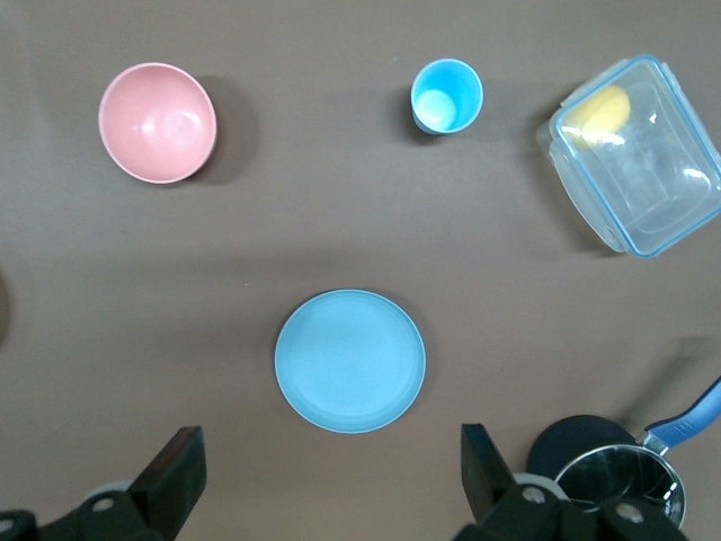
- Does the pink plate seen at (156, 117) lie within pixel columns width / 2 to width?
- No
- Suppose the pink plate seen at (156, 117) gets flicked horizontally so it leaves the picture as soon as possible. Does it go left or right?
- Left
